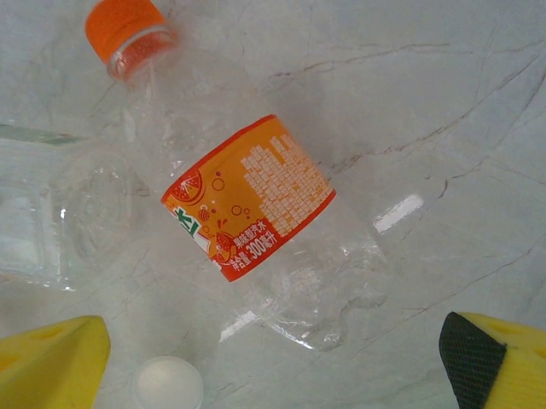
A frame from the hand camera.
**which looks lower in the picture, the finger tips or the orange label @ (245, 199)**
the finger tips

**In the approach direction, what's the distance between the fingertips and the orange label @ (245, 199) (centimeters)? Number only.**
3.6

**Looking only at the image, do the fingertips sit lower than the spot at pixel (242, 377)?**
no

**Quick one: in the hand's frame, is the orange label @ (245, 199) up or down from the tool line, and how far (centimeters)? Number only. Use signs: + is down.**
-2.3

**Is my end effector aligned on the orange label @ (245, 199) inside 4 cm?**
yes

